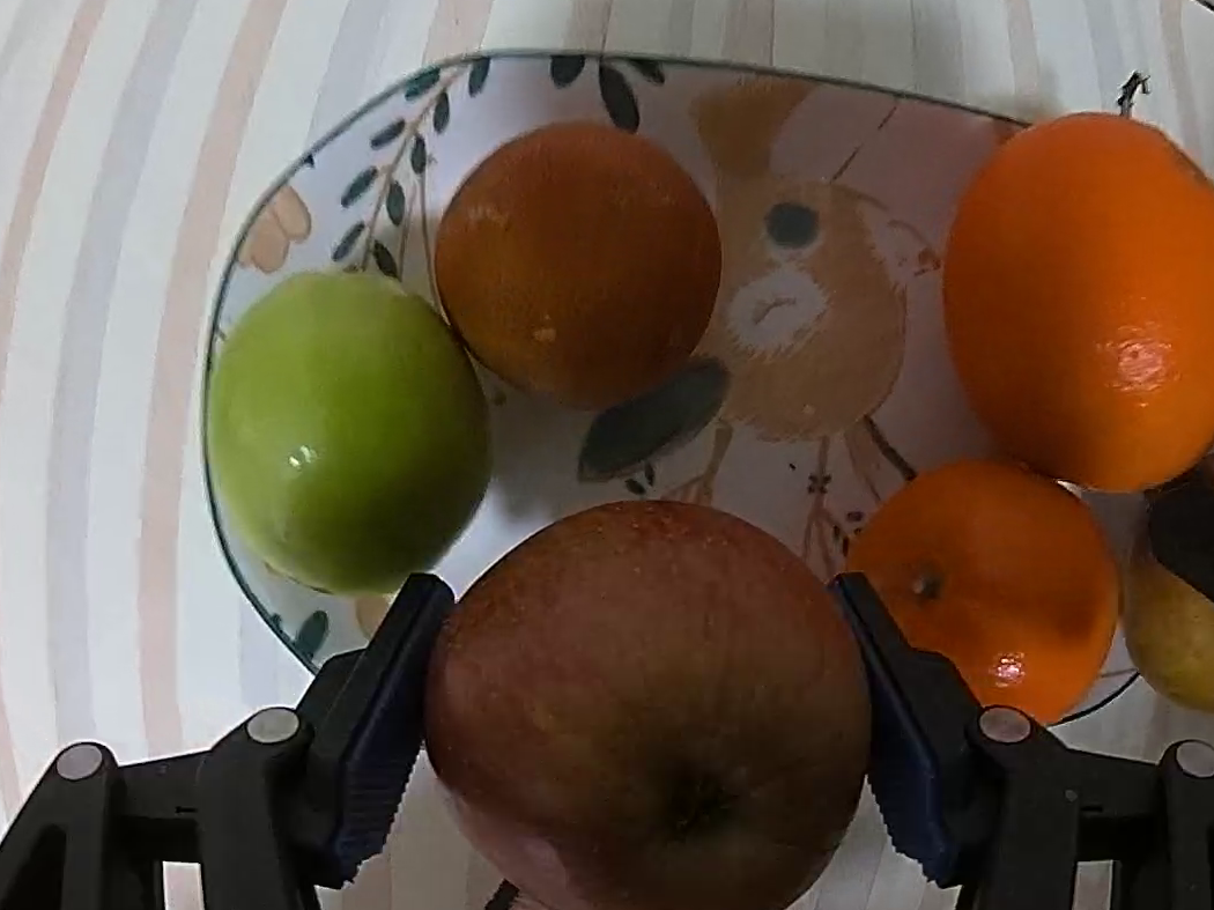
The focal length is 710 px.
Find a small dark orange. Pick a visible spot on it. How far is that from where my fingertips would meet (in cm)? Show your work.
Where the fingertips would meet: at (631, 582), depth ≈ 13.1 cm
Small dark orange: at (577, 261), depth ≈ 11.3 cm
Forward = object depth - fingertip depth = 11.3 - 13.1 = -1.8 cm
Right of the fingertips ≈ -0.9 cm
Down from the fingertips ≈ -5.7 cm
Total distance = √(forward² + right² + down²) = √((-1.8)² + (-0.9)² + (-5.7)²) = 6.0 cm
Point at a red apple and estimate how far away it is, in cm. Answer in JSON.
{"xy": [646, 724], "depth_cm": 7.3}
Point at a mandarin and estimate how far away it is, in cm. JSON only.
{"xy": [987, 585], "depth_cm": 10.7}
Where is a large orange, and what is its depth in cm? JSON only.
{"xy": [1103, 302], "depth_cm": 10.1}
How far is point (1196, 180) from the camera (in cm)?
10.0
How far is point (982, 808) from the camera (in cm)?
6.2
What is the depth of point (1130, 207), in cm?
9.9
